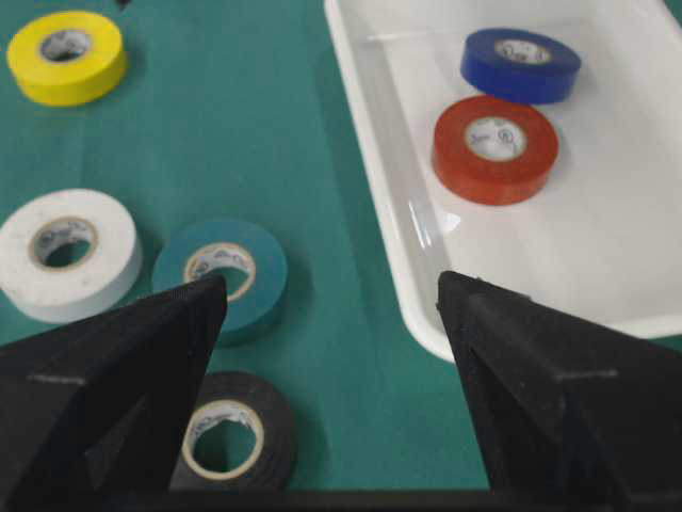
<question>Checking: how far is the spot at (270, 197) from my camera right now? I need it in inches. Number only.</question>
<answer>16.4</answer>
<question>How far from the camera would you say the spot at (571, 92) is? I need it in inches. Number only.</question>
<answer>17.5</answer>
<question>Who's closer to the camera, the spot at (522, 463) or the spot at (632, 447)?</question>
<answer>spot at (632, 447)</answer>
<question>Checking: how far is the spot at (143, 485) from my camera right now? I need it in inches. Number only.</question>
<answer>4.6</answer>
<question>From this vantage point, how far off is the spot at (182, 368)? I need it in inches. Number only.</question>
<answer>5.3</answer>
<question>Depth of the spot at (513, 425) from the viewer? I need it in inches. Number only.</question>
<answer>4.8</answer>
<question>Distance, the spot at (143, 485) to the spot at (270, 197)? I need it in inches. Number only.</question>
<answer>12.2</answer>
